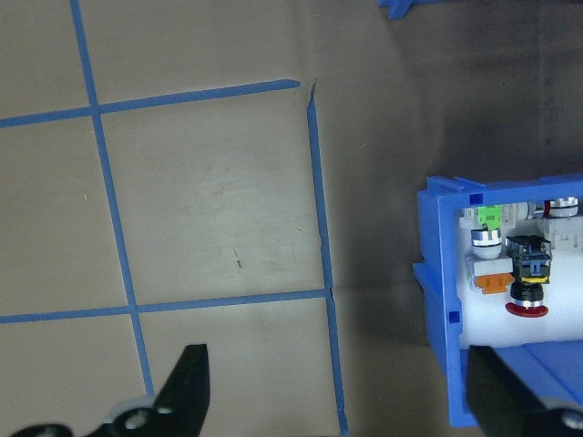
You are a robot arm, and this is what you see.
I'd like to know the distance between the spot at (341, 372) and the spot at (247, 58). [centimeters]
They're about 37.9 cm apart.
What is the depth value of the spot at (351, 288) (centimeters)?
Around 49.1 cm.
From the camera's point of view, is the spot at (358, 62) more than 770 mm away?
No
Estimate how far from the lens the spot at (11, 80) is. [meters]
It's roughly 0.475 m from the lens.
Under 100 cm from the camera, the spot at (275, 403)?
Yes
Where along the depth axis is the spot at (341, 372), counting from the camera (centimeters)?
Approximately 51.2 cm.
